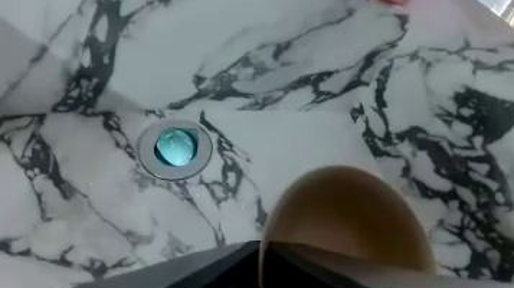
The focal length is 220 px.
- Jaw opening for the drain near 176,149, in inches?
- About 2.4 inches.
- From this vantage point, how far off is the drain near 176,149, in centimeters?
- Around 16.9 centimeters.
